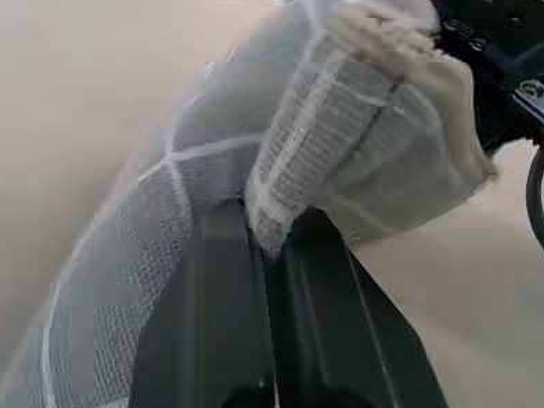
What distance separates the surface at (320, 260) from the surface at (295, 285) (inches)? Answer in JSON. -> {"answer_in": 0.2}
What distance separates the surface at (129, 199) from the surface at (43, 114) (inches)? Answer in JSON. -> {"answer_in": 7.1}
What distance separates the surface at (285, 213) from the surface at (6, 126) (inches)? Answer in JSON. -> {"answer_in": 8.1}
